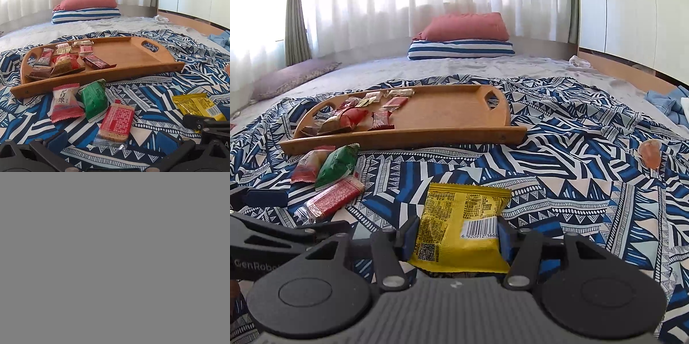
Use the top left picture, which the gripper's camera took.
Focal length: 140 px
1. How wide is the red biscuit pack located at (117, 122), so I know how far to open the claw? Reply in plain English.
0.036 m
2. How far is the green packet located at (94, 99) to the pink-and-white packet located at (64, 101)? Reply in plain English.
Around 0.040 m.
